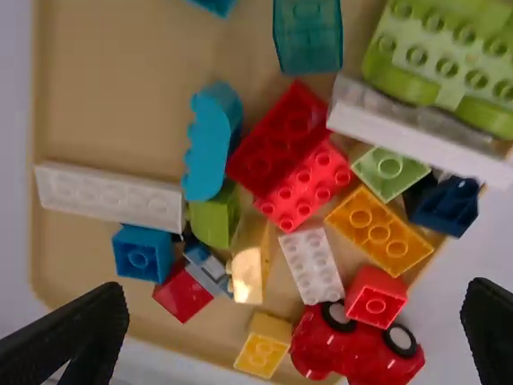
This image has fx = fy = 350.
1. how long the white block at (74, 189) is? No need to be exact.
Around 102 millimetres, longest side.
2. Estimate how far from the lens the blue block at (308, 21) is. No need to be exact.
Roughly 167 millimetres.
3. Distance from camera: which is greater, the yellow block at (267, 344) or the green block at (473, 53)?
The yellow block is the farther one.
4. please estimate depth for the white block at (74, 189)
No need to be exact.
It's 233 millimetres away.
